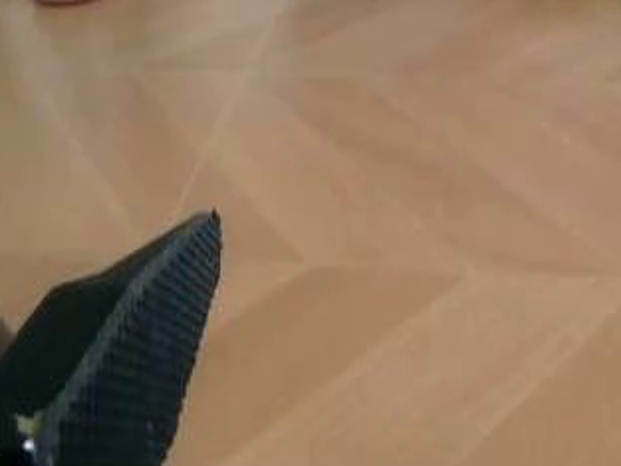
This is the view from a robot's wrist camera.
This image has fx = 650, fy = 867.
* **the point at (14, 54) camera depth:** 127.6 centimeters.
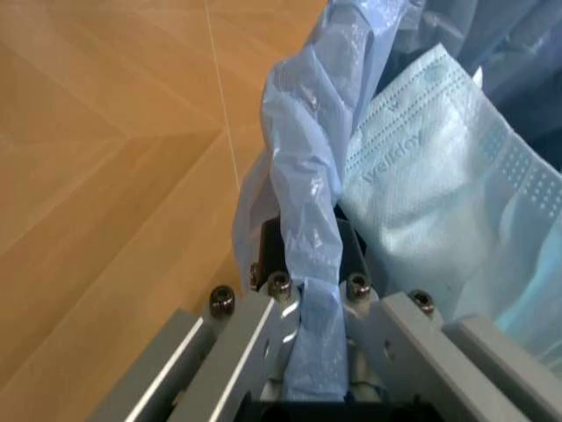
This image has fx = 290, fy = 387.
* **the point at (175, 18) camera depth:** 79.2 centimeters.
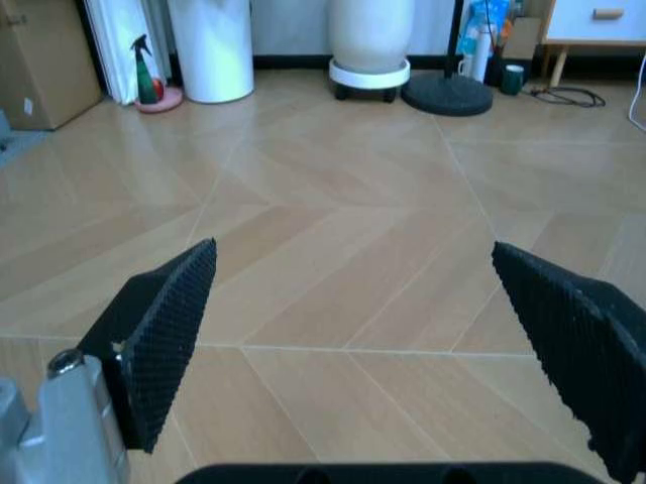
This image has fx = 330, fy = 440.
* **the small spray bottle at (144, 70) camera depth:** 143.2 centimeters.
